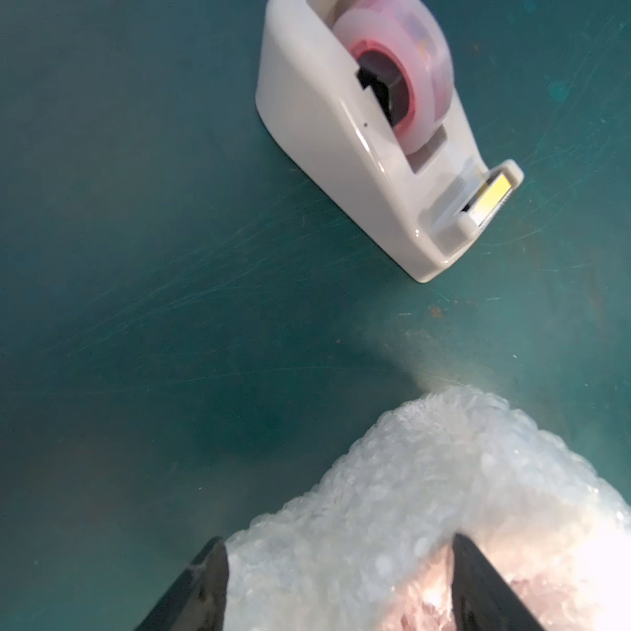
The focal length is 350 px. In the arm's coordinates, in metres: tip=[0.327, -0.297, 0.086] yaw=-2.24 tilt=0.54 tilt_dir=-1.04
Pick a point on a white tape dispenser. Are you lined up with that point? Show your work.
White tape dispenser: pixel (360, 110)
Where the gripper would land: (308, 443)
Offset right in the picture ≈ 0.011 m
Offset up in the picture ≈ 0.117 m
Picture right, in the arm's axes = (cos(yaw), sin(yaw)) = (cos(-2.24), sin(-2.24)) = (-0.620, -0.784)
Picture up, in the arm's axes = (-sin(yaw), cos(yaw)) = (0.784, -0.620)
Move = offset right × picture right + offset up × picture up = 0.011 × (-0.620, -0.784) + 0.117 × (0.784, -0.620) = (0.085, -0.081) m
Goal = tip + move = (0.327, -0.297) + (0.085, -0.081) = (0.412, -0.378) m
Distance to move = √(0.085² + (-0.081)²) = 0.117 m
Lined up (within 0.02 m)? 0.117 ≥ 0.02, so no
